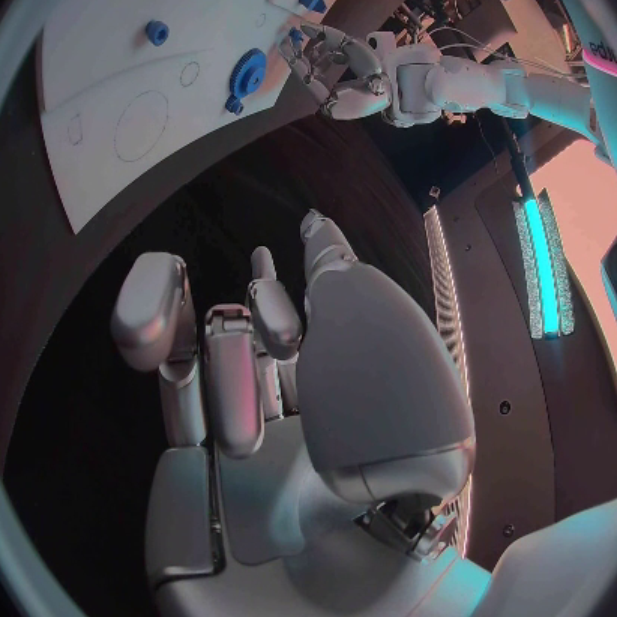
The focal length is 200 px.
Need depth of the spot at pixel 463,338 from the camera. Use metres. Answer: 1.58 m
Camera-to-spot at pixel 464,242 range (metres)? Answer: 1.96 m
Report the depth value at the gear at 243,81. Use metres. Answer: 0.19 m
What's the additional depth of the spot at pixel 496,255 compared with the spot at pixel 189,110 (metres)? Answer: 1.35 m
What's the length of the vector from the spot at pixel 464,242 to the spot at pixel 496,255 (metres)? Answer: 0.50 m
